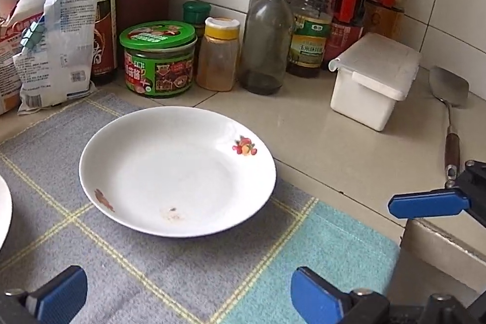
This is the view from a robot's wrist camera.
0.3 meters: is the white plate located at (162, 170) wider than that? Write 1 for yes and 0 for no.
0

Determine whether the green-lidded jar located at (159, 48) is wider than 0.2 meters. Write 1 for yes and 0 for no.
0

